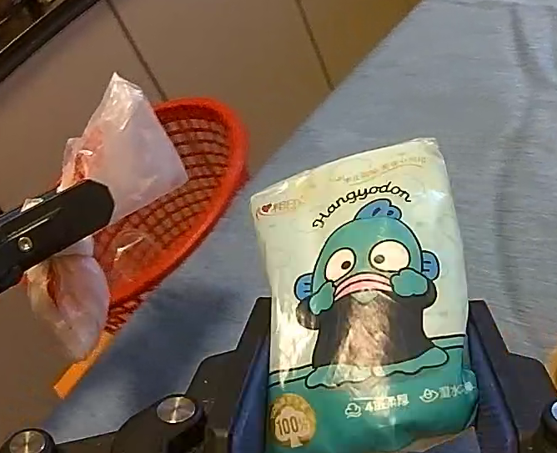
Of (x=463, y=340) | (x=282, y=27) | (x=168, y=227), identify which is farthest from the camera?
(x=282, y=27)

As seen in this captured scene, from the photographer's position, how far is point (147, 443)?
0.075m

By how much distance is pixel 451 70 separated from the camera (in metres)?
0.322

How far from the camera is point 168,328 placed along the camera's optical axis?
272 millimetres

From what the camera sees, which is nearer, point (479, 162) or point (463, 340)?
point (463, 340)

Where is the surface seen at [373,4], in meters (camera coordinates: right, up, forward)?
(0.241, 0.588, 1.247)

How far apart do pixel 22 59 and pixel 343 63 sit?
80.8cm

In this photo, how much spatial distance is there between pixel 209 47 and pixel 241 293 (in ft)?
2.601

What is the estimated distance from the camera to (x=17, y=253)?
15.6 cm

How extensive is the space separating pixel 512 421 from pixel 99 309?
0.524ft

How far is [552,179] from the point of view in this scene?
235mm

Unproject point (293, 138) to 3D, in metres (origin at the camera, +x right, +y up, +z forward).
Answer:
(0.010, 0.058, 0.334)

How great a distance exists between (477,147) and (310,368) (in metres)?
0.212

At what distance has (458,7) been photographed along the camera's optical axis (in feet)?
1.217

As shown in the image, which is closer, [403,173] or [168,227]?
[403,173]

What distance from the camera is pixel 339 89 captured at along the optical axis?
353 mm

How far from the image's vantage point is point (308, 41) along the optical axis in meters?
1.132

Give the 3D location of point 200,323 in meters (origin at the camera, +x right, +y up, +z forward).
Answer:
(-0.042, -0.051, 0.266)

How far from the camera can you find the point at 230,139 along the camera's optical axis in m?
0.360

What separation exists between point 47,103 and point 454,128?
2.294 ft

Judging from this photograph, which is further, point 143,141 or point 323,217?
point 143,141

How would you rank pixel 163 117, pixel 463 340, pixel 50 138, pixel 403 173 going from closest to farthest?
1. pixel 463 340
2. pixel 403 173
3. pixel 163 117
4. pixel 50 138

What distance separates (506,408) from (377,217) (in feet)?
0.172
